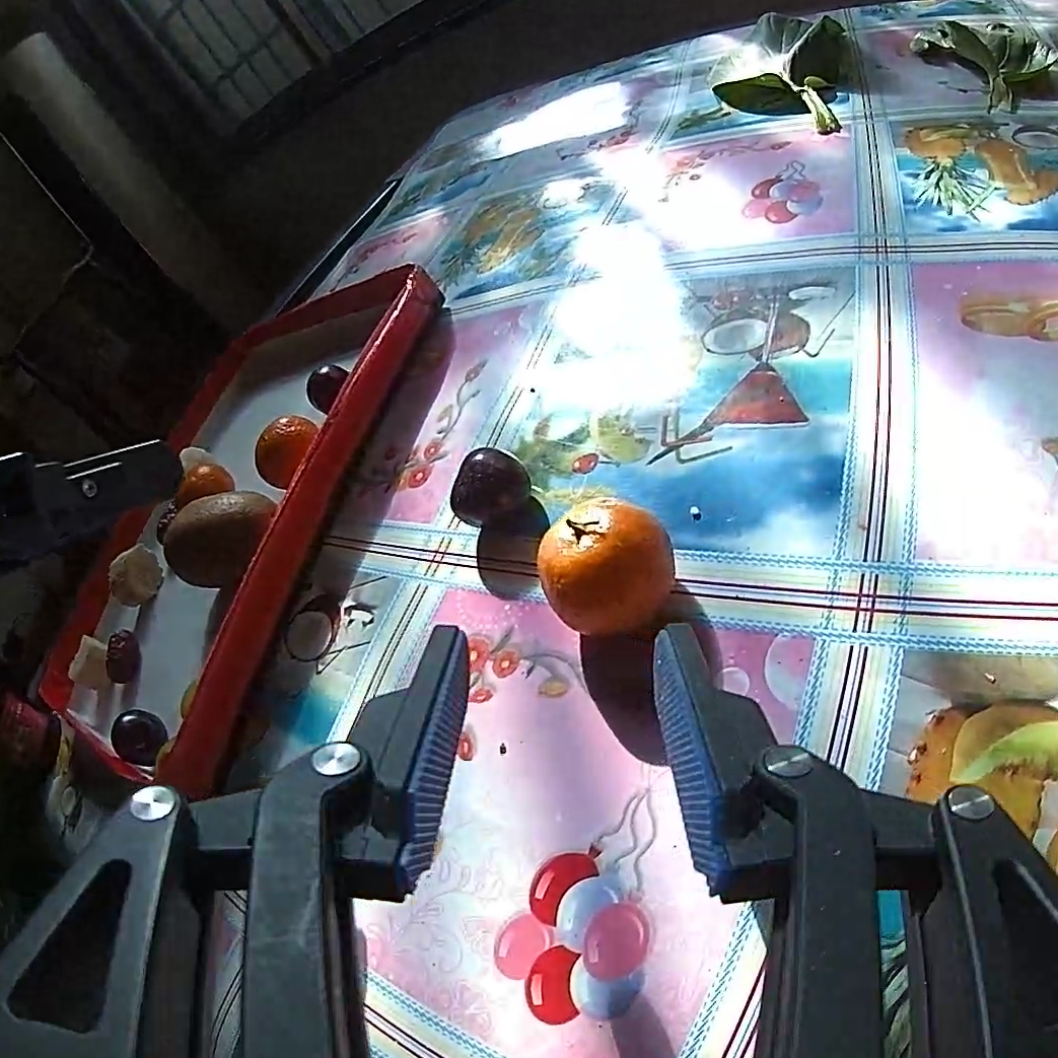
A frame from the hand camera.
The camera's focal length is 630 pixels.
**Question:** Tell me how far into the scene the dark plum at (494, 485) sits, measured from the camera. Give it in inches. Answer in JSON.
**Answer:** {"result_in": 7.9}

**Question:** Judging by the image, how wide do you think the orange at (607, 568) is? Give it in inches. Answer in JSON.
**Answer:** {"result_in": 1.3}

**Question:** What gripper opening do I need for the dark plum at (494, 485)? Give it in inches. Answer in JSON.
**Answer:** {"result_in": 1.0}

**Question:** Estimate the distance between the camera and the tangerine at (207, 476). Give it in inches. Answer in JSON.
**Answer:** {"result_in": 11.6}

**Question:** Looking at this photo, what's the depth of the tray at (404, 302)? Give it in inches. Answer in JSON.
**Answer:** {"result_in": 11.7}

